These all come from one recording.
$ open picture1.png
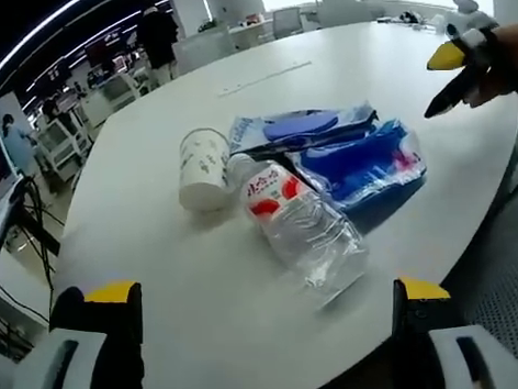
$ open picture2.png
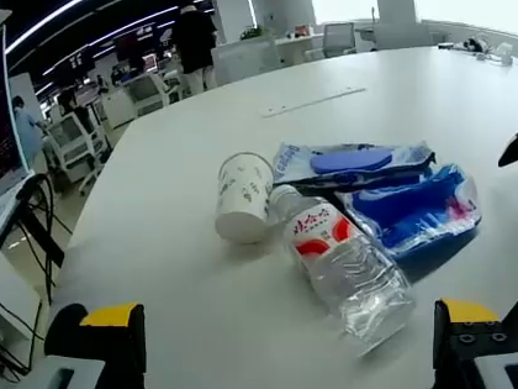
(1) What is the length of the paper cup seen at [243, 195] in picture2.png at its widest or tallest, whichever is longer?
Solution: Roughly 98 millimetres at its longest.
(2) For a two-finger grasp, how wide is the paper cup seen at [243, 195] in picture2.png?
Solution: My estimate is 52 millimetres.
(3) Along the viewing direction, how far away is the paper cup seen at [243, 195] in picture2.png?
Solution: Approximately 249 millimetres.
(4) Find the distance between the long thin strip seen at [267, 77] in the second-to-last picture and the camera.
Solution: Its depth is about 586 millimetres.
